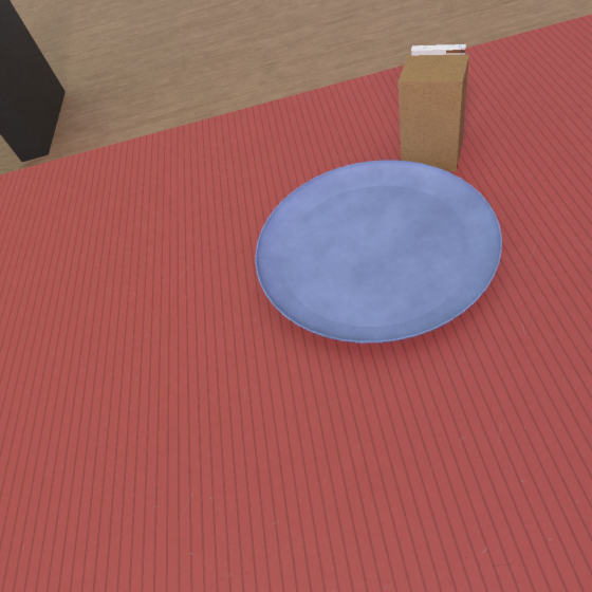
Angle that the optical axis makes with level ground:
51 deg
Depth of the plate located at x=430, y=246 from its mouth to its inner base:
14 mm
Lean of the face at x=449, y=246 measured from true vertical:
90 deg
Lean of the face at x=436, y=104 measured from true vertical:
0 deg
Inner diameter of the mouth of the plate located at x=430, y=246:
228 mm
